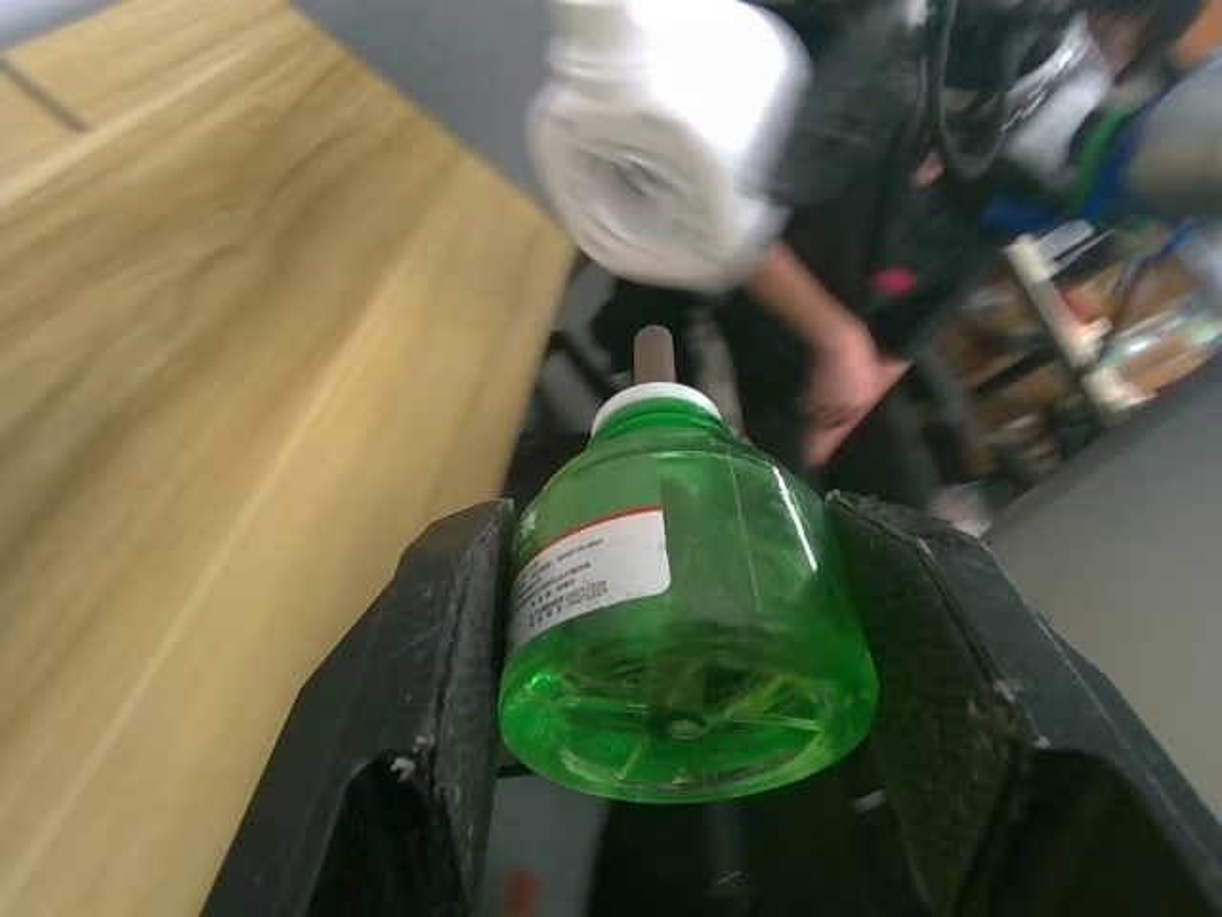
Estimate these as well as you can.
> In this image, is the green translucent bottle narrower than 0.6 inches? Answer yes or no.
No.
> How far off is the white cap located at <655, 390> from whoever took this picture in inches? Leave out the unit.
4.5
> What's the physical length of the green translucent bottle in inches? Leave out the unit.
2.2
